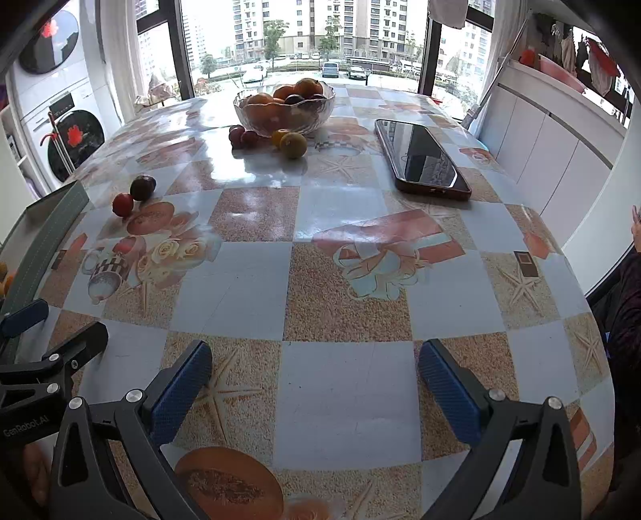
Input: How far does the table near x=345, y=280 sit from the point at x=113, y=226 in m? Round it.
Output: Between the point at x=113, y=226 and the table near x=345, y=280, the distance is 0.22 meters.
Input: How long would a straight line from the point at x=252, y=415 to the point at x=133, y=117 be in m? Round it.
Output: A string stretched from the point at x=252, y=415 to the point at x=133, y=117 would measure 1.99 meters.
Input: From this vantage point, how far off is the point at x=348, y=405 in m? Round it.
Output: Measured from the camera, the point at x=348, y=405 is 0.10 meters away.
Input: Tell me the distance between the point at x=348, y=405 and the phone near x=421, y=160. Report lengths in m. Round it.
Output: The distance separating the point at x=348, y=405 and the phone near x=421, y=160 is roughly 0.22 meters.
Input: Taking depth into account, what's the distance between the point at x=399, y=99 and the point at x=367, y=410 in m? Round it.
Output: The distance of the point at x=399, y=99 from the point at x=367, y=410 is about 0.52 meters.
